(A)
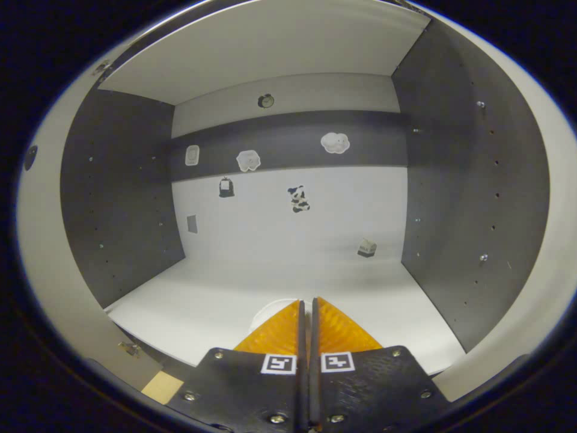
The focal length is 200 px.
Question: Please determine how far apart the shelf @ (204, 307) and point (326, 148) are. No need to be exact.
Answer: They're about 355 millimeters apart.

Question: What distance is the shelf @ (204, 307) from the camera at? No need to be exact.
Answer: About 241 millimeters.

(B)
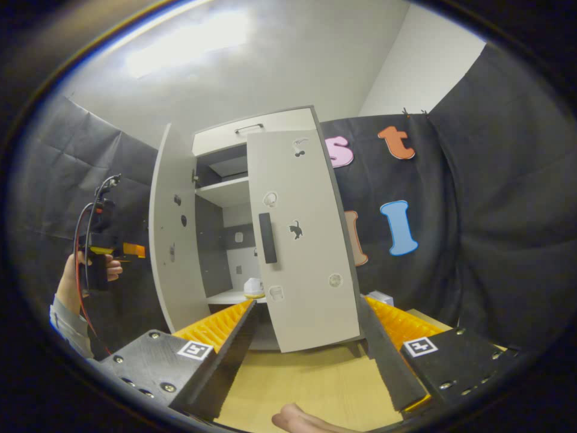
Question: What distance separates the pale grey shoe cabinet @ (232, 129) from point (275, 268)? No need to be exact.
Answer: Approximately 618 millimeters.

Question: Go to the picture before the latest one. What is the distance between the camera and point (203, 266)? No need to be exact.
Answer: It's roughly 386 millimeters from the lens.

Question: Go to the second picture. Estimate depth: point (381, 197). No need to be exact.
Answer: The camera is 908 millimeters from point (381, 197).

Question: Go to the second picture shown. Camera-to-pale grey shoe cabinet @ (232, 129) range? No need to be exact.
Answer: The camera is 684 millimeters from the pale grey shoe cabinet @ (232, 129).

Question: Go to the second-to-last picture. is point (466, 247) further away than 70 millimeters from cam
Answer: Yes

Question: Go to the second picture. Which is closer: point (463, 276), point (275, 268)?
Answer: Looks like point (275, 268).

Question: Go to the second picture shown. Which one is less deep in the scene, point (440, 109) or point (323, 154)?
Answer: The closer one is point (323, 154).

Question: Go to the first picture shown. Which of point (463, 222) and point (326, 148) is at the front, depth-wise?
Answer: I'd say point (463, 222).

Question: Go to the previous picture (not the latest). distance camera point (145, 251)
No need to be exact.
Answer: 305 millimeters or so.

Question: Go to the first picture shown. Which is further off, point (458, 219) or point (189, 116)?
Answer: Farther: point (189, 116)

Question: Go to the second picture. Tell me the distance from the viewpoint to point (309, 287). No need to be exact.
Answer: The camera is 472 millimeters from point (309, 287).

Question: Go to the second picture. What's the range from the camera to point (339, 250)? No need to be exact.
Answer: 508 millimeters, roughly.

